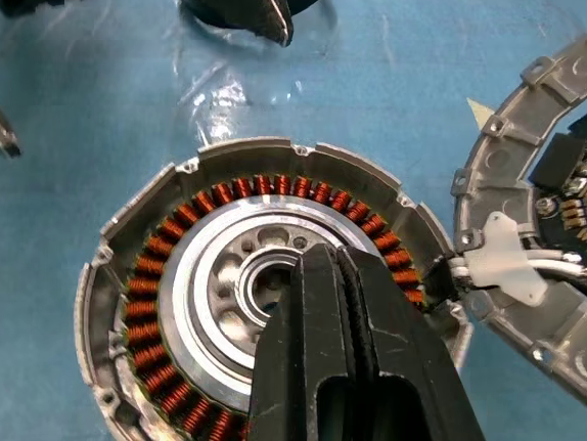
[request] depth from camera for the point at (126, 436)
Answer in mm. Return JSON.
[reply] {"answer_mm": 80}
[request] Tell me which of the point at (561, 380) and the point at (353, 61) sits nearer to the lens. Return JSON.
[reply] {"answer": "point at (561, 380)"}
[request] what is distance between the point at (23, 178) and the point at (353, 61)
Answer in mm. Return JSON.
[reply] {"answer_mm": 154}
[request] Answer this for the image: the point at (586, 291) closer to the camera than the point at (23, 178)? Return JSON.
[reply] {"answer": true}
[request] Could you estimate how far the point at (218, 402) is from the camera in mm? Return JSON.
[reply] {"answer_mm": 88}
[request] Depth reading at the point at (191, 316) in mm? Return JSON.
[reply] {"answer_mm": 96}
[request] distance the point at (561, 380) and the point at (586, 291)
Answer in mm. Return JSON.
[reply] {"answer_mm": 19}
